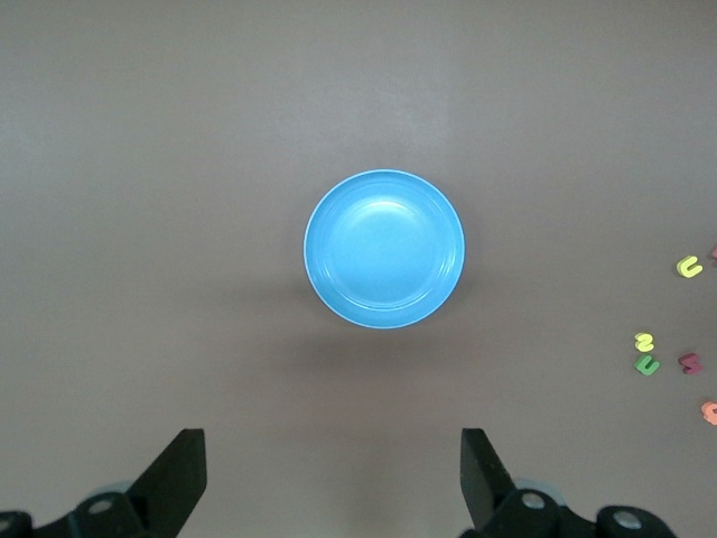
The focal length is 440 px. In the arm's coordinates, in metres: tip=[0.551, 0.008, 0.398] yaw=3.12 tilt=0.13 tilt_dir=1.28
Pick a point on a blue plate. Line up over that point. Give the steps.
Blue plate: at (384, 250)
Going straight down, the gripper lands at: (364, 256)
Gap right in the picture ≈ 0.026 m
Gap up in the picture ≈ 0.008 m
Picture right, in the arm's axes = (cos(yaw), sin(yaw)) = (cos(3.12), sin(3.12)) = (-1.000, 0.022)
Picture up, in the arm's axes = (-sin(yaw), cos(yaw)) = (-0.022, -1.000)
Move = gap right × picture right + gap up × picture up = 0.026 × (-1.000, 0.022) + 0.008 × (-0.022, -1.000) = (-0.026, -0.007) m
Goal = tip + move = (0.551, 0.008) + (-0.026, -0.007) = (0.525, 0.001) m
Distance to move = √((-0.026)² + (-0.007)²) = 0.027 m
Lined up before moving (within 0.02 m)? 0.027 ≥ 0.02, so no
